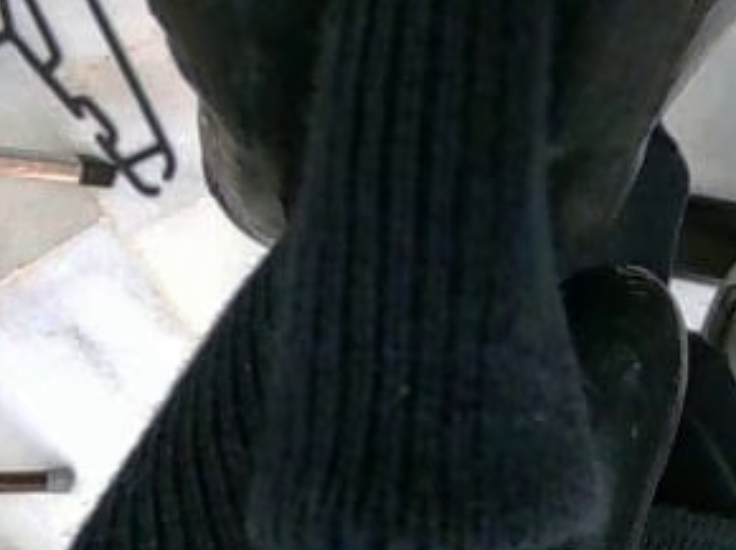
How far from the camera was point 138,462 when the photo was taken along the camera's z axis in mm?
72

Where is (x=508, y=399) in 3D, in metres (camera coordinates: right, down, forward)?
(0.008, 0.007, 0.058)

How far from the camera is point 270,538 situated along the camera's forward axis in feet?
0.198

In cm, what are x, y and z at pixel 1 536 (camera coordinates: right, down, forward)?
(-37.1, 26.5, 103.2)

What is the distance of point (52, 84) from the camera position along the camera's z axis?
89.3cm

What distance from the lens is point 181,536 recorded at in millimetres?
66

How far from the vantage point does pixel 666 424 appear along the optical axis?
0.132 meters

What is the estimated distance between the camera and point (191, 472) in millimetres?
68

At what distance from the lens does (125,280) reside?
3.044 ft

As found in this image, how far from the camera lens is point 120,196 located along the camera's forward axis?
2.973ft

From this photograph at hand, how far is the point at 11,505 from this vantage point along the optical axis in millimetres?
1021

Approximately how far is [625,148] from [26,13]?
2.916 feet

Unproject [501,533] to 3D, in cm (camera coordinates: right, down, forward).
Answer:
(0.8, 1.5, 5.8)
